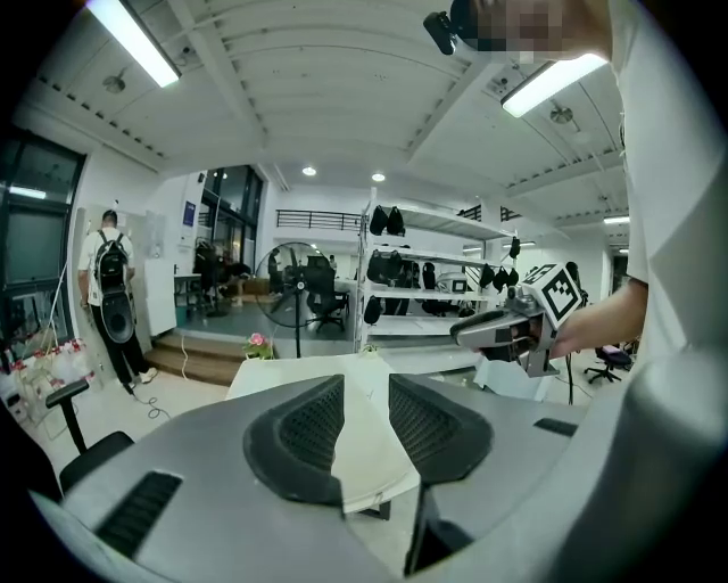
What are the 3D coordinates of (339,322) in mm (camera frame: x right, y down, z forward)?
(-399, 505, 2646)

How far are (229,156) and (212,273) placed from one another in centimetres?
233.3

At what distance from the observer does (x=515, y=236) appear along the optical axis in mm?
1769

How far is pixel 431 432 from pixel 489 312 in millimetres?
261

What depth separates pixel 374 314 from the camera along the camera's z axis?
4.973ft

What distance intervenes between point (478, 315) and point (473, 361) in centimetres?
228.2

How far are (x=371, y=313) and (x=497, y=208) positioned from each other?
2801 mm

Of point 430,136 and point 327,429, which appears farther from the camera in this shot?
point 430,136

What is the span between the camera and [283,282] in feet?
4.777

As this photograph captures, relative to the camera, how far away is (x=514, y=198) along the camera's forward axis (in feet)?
7.503

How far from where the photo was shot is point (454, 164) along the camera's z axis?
2.015 metres

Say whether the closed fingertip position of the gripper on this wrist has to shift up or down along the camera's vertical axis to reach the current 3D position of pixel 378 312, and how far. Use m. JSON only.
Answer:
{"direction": "down", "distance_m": 0.142}

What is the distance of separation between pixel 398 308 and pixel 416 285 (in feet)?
1.870

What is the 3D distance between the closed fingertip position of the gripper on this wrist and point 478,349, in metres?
0.192

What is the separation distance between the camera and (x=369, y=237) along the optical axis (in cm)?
149.5

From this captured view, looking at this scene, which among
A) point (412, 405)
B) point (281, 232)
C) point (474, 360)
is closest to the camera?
point (412, 405)

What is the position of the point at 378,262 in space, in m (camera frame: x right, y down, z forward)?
(0.114, -0.243, 1.466)

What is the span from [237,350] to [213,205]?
351.7 cm

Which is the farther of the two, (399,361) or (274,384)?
(399,361)

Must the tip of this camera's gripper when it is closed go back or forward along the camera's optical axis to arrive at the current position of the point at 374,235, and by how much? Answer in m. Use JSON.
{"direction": "forward", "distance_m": 1.378}

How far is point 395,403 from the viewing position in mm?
99

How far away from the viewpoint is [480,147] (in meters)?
1.533

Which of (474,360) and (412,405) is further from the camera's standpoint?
(474,360)

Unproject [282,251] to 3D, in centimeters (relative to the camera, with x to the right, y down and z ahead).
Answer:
(-71.4, -34.3, 138.7)

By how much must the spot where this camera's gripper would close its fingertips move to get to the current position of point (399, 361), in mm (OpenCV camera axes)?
(406, 793, 1830)

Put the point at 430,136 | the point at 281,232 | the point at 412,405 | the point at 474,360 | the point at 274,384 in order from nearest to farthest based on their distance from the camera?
the point at 412,405
the point at 274,384
the point at 430,136
the point at 474,360
the point at 281,232

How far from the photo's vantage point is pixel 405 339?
255.0 centimetres
